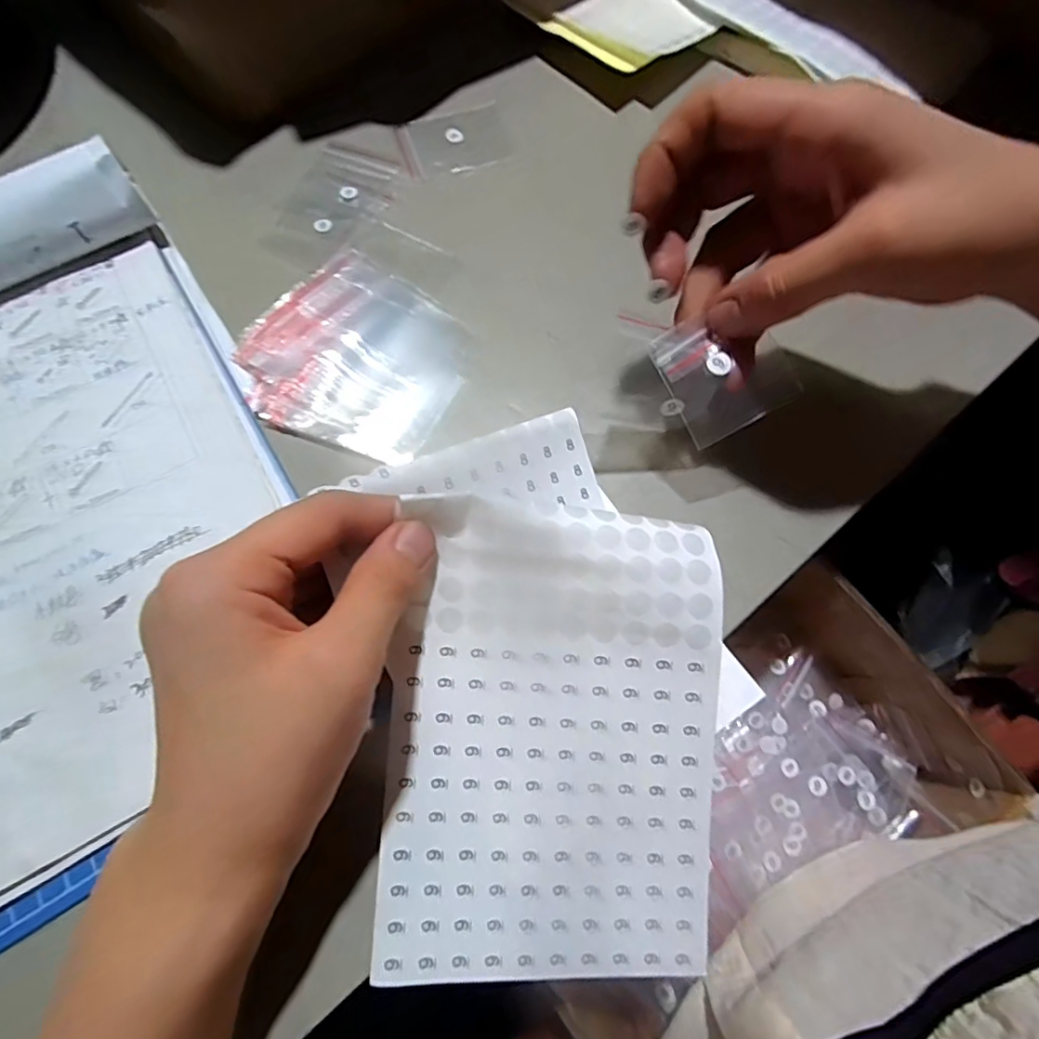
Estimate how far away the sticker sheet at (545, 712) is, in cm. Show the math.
Endpoints: (533, 508), (533, 981)
True size ≈ 18.0 cm
Size in pixels = 981 - 508 = 473 px
Focal length ≈ 570 px
Depth = focal length * true size / size in pixels = 570 * 18.0 / 473 = 21.7 cm
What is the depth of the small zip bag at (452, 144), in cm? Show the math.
Endpoints: (402, 155), (506, 131)
True size ≈ 6.6 cm
Size in pixels = sqrt((506 - 402)^2 + (155 - 131)^2) = 107 px
Depth = focal length * true size / size in pixels = 570 * 6.6 / 107 = 35.2 cm
